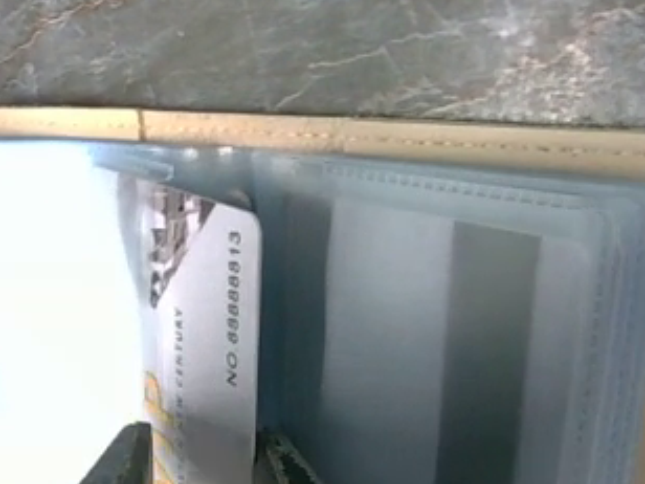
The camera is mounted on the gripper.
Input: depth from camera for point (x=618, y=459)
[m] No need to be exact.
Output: 0.12 m.
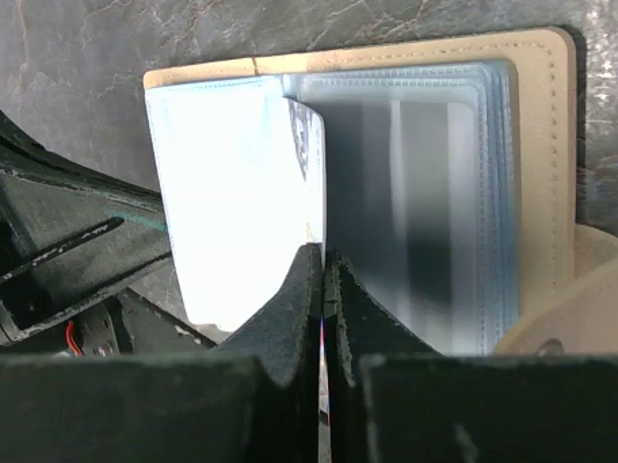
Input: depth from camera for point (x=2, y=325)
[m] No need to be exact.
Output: 0.20 m.
